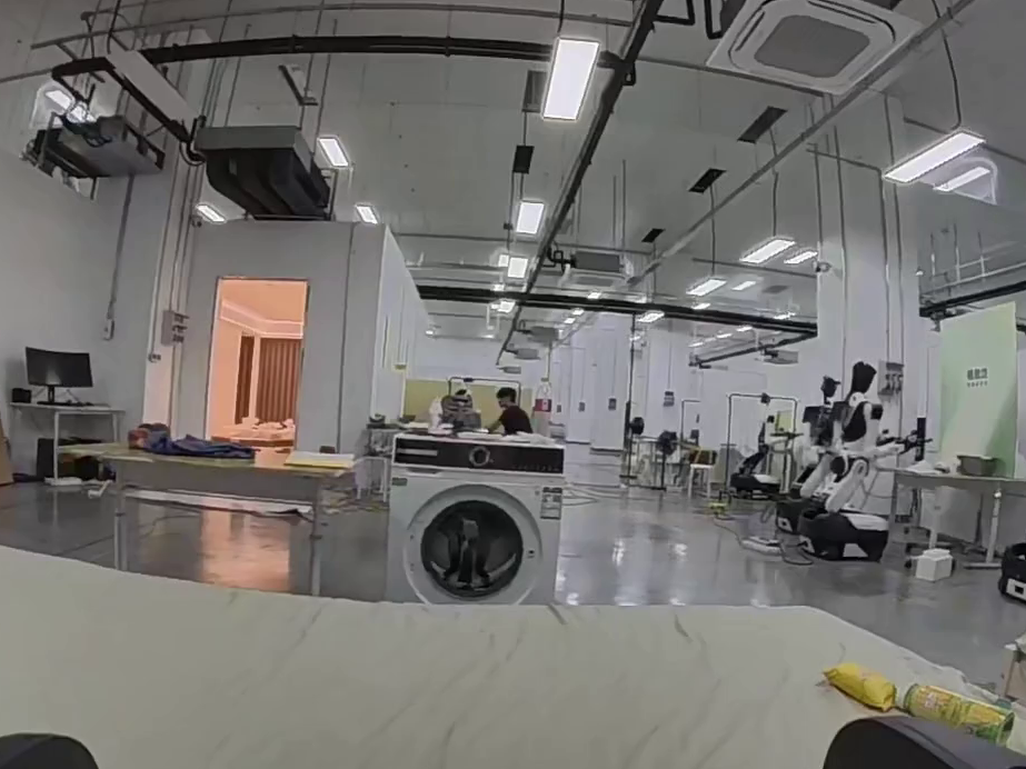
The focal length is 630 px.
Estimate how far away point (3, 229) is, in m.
4.62
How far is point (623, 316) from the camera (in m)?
8.13
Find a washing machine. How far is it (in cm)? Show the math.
Pixel: (476, 505)
Edge pixels: (389, 516), (559, 521)
Span in pixels = √((559 - 389)² + (521 - 516)²) = 170 px
Physical span ≈ 57.8 cm
Distance = focal length × physical span / span in pixels = 630 × 57.8 / 170 = 214.2 cm
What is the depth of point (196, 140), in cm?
538.8
